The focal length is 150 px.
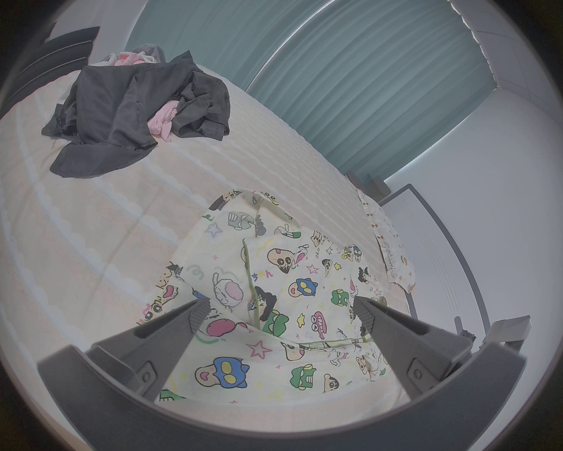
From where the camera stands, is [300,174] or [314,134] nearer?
[300,174]

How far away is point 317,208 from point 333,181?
0.460 metres

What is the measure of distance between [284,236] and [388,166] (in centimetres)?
177.0

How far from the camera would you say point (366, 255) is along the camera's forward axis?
56.7 centimetres

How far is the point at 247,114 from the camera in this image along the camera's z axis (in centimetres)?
57.6

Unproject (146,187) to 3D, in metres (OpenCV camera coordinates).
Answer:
(-0.193, -0.056, 0.172)

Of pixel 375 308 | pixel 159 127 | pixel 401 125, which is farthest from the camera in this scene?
pixel 401 125

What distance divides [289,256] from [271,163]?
310 millimetres

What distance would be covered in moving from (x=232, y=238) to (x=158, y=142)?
235 millimetres

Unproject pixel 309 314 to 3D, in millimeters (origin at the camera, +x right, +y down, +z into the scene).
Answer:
(48, 148, 230)

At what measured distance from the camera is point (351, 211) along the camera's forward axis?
2.439 feet

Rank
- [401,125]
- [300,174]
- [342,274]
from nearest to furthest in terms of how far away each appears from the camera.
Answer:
[342,274] < [300,174] < [401,125]

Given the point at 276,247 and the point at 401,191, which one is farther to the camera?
the point at 401,191

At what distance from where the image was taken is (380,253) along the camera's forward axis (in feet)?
2.422

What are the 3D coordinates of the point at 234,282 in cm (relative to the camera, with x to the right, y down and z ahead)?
(-5.8, 7.2, 18.3)

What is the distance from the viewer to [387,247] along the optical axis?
73.5 centimetres

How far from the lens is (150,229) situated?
0.500 ft

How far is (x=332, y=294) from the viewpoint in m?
0.300

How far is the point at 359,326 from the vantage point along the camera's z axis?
292mm

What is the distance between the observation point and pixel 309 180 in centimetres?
58.3

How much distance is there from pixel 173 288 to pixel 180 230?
8.1cm

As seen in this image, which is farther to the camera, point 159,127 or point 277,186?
point 277,186

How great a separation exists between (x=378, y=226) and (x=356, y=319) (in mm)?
742
